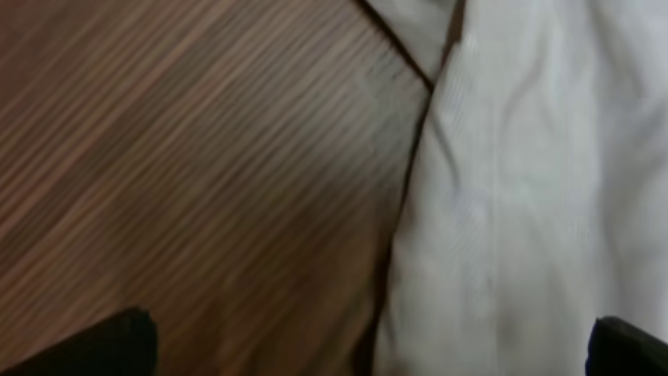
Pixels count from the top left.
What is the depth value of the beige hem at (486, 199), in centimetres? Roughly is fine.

16 cm

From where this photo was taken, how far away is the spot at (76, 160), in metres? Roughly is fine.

0.17 m

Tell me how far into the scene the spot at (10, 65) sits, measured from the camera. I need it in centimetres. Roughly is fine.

18 cm

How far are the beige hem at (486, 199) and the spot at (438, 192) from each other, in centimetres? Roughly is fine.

2 cm

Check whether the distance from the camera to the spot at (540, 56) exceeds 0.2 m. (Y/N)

N

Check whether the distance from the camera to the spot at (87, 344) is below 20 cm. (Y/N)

Y

